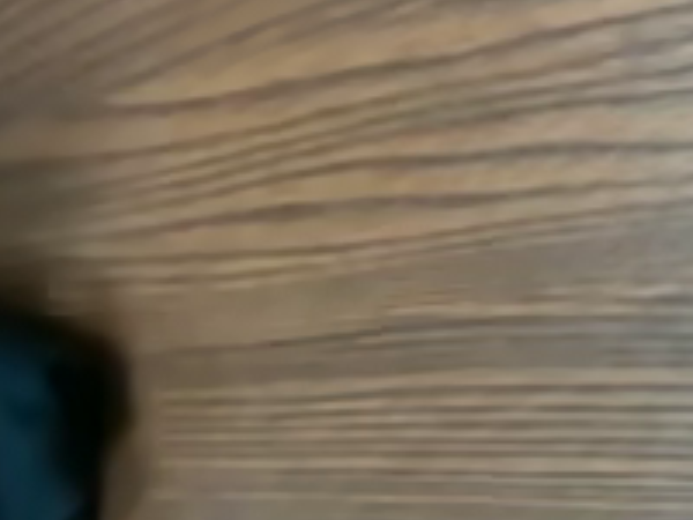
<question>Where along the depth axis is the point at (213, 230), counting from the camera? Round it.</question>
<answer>12 in</answer>
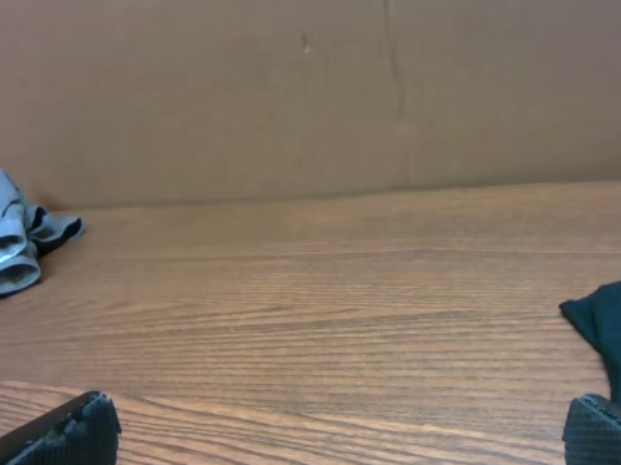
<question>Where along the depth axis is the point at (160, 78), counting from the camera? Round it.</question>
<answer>26 in</answer>
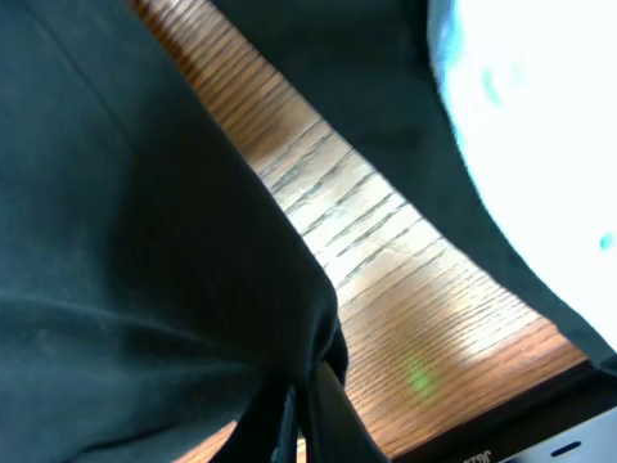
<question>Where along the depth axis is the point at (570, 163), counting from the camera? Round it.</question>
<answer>6 in</answer>
